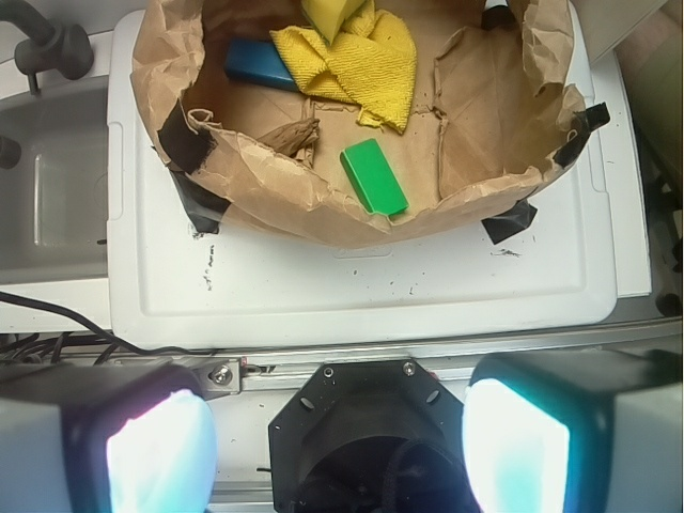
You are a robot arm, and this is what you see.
- white tray (x, y): column 353, row 289
- the spot at pixel column 243, row 404 z distance from camera: 27.6cm
- pixel of the green block: column 373, row 177
